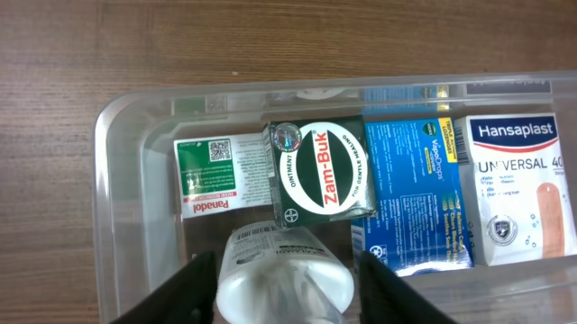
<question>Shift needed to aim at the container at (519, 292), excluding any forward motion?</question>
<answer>right: 0.201m and down: 0.140m</answer>
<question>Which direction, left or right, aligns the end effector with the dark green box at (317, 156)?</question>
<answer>right</answer>
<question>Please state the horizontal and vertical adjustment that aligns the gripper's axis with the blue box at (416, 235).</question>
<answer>right: 0.088m and down: 0.061m</answer>
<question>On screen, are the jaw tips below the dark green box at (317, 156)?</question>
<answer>yes</answer>
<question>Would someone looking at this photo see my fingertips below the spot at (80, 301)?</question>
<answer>no</answer>
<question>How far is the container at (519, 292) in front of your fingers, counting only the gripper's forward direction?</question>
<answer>0.105m</answer>
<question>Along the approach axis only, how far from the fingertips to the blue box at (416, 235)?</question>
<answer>0.087m</answer>
